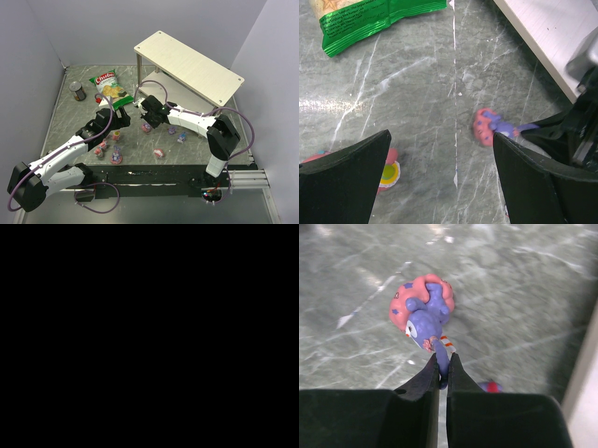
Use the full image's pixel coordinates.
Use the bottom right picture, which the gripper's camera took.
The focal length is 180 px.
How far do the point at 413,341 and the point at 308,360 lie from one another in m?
0.126

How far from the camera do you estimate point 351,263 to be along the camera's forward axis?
17.9cm

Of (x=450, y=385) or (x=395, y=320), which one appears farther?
(x=395, y=320)

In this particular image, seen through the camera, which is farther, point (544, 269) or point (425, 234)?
point (544, 269)

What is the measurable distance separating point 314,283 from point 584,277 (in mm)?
287

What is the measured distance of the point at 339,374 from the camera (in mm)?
224

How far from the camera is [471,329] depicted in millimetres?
215

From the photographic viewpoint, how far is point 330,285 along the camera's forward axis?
185 millimetres

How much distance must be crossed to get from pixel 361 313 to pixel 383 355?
5.5 centimetres

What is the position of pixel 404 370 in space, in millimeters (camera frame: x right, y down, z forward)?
(-59, 44, 228)

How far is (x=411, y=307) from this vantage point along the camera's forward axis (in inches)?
5.56

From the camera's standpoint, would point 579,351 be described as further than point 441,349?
Yes

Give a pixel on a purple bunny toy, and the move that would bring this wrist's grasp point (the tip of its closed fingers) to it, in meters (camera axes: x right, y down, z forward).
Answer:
(425, 315), offset (-0.015, -0.034, -0.008)

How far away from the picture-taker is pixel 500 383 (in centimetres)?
24.7

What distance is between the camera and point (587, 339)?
0.565 ft

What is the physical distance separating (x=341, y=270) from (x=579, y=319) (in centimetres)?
27.2

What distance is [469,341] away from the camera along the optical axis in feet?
0.723

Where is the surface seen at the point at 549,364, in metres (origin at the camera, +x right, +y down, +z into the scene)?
(0.129, 0.039, 0.242)
